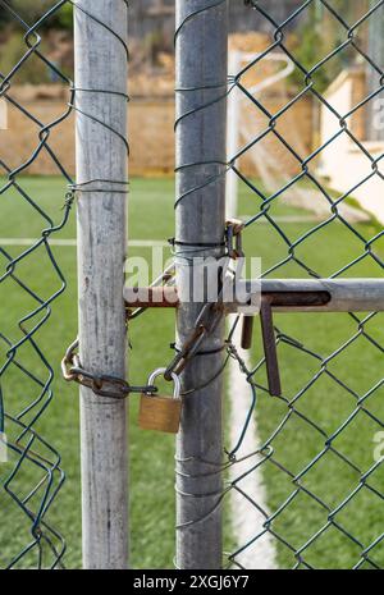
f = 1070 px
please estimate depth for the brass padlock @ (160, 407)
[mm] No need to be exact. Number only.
1031

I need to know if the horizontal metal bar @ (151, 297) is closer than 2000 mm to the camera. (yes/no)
Yes

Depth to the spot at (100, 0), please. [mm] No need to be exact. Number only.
994

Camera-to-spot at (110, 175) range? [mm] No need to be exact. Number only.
1018

